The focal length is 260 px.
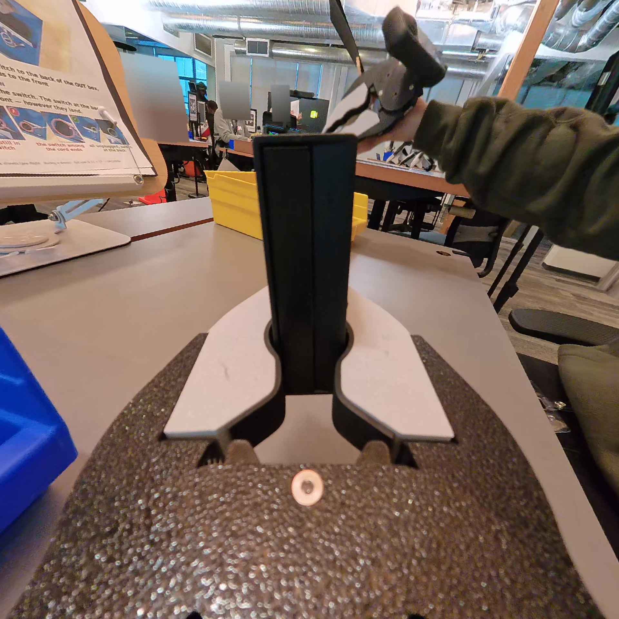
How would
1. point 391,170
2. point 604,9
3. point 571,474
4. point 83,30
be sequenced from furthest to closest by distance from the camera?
point 604,9
point 391,170
point 83,30
point 571,474

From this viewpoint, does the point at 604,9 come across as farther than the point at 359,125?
Yes

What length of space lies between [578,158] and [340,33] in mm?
1283

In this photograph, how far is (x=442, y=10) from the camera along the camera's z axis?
403.0 cm

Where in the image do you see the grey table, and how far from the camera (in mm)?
(133,301), 294 mm

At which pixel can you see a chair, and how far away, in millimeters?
(562, 328), 419 millimeters

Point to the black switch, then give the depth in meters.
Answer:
[303, 234], 0.069 meters

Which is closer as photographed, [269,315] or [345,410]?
[345,410]

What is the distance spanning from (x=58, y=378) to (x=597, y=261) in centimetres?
471.9

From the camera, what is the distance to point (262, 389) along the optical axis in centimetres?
7.2

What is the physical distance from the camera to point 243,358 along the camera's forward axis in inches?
3.25

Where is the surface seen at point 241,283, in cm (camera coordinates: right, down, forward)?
(-9.5, -3.7, 36.6)

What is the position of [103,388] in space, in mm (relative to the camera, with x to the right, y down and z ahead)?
(-155, 59, 196)

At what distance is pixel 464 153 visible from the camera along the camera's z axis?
1.312 ft

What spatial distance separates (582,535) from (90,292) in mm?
464

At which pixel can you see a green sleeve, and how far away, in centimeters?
[519, 167], 37.3 centimeters

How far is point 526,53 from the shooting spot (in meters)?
2.74

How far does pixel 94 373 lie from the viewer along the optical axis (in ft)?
0.68

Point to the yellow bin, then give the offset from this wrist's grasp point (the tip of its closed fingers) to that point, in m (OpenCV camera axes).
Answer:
(230, 197), offset (-0.155, -0.212, 0.373)

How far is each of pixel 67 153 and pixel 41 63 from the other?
0.10 meters

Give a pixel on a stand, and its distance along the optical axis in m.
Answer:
(66,100), 0.306 m

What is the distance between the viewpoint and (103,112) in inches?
13.20

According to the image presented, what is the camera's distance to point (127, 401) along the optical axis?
0.19 metres
